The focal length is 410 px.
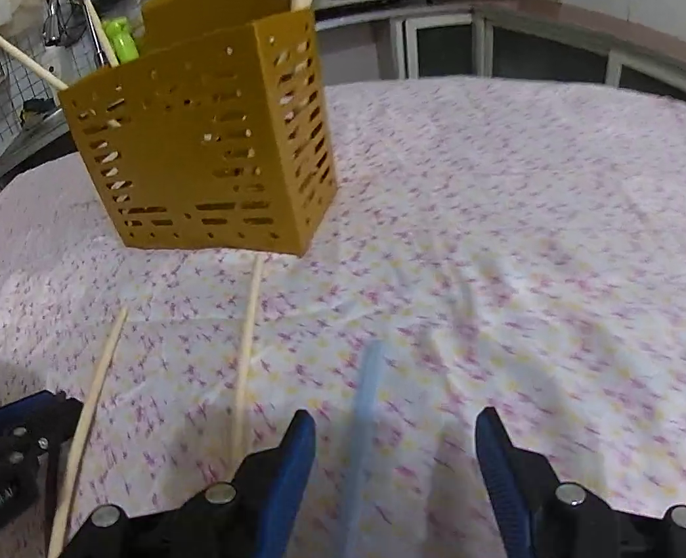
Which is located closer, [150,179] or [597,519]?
[597,519]

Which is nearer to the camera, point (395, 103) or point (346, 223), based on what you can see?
point (346, 223)

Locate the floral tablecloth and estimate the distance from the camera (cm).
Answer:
(589, 274), 18.5 cm

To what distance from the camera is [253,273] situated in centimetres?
22.4

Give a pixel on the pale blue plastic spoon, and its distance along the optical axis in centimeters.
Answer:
[350, 537], 12.2 centimeters

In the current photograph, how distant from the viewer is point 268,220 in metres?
0.227

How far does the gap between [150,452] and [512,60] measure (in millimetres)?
1408

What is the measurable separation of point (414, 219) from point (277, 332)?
10.6 centimetres

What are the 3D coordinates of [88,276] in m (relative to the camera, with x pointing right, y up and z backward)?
(-0.190, 0.006, -0.258)

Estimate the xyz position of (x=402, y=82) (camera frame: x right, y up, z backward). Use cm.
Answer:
(6.4, 23.4, -43.6)

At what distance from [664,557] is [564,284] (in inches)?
6.21

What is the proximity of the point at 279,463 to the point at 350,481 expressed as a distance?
0.059 meters

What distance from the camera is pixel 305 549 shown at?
0.121 m

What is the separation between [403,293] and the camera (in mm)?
199

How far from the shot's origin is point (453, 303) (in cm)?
18.8

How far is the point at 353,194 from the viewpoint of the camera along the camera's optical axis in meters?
0.269

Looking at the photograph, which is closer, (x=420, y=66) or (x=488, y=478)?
(x=488, y=478)

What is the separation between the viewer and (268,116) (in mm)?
180

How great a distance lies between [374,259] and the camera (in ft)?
0.719
